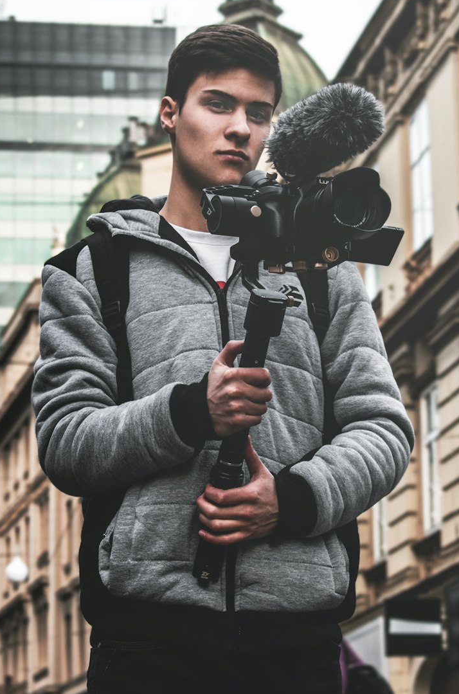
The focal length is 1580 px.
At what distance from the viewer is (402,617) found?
1740 centimetres

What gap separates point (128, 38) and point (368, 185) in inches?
3093

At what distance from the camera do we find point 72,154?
254 feet

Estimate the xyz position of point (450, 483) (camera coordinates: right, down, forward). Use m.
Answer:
(2.65, 1.64, 18.98)

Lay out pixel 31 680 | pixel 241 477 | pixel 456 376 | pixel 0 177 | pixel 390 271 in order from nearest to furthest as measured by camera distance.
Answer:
pixel 241 477 → pixel 456 376 → pixel 390 271 → pixel 31 680 → pixel 0 177

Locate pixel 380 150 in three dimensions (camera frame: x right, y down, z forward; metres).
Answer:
(2.34, -3.04, 24.48)

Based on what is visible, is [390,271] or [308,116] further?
[390,271]

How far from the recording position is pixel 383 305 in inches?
919

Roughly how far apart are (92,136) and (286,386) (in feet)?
248

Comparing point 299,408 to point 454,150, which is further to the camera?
point 454,150

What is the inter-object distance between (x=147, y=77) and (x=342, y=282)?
77.7 m

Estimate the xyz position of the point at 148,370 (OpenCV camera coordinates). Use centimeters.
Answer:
(-16, 5, 305)

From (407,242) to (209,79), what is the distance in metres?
19.1

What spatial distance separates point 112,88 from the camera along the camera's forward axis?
7884 cm

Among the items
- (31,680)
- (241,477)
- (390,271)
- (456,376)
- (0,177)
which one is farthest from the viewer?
(0,177)

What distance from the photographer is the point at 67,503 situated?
1640 inches

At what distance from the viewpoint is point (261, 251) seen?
2.81 meters

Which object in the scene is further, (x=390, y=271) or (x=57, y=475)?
(x=390, y=271)

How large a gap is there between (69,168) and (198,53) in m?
75.0

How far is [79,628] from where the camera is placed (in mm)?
40677

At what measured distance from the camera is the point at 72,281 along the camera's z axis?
3146 mm

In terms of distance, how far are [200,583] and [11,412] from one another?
167 ft

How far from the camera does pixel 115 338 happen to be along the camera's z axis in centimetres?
310
